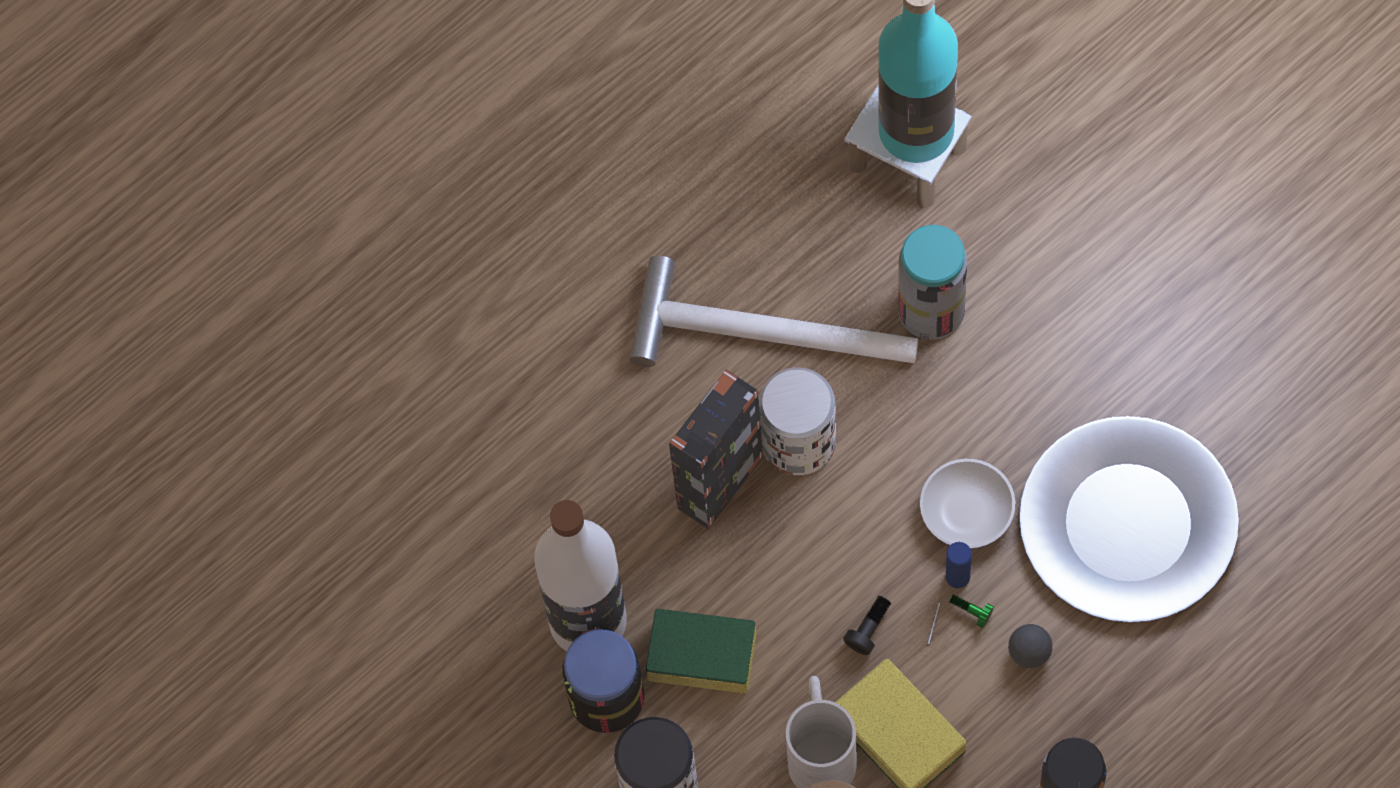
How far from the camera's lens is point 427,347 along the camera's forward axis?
423.9 centimetres

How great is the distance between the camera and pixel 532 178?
14.114ft

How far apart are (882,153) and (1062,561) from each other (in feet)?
1.473

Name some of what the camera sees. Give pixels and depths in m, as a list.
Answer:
- bottle [578,576]: 3.922 m
- box [716,449]: 4.004 m

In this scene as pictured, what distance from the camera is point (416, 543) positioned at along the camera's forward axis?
4.163 meters

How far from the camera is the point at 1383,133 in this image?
428.2 centimetres

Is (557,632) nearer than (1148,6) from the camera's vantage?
Yes

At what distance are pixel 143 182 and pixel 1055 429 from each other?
96.2cm

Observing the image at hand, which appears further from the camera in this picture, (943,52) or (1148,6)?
(1148,6)

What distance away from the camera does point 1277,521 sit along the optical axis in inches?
162.82

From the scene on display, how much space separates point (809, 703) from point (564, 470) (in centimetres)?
38.1

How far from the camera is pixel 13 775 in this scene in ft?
13.429

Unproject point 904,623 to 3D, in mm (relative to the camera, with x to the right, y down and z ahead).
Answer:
(199, 223, 4113)

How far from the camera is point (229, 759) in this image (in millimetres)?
4090

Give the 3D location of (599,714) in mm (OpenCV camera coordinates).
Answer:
(-95, 304, 4023)

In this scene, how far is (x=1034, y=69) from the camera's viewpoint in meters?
4.324

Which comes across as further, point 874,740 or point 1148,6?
point 1148,6

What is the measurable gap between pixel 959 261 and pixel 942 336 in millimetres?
140
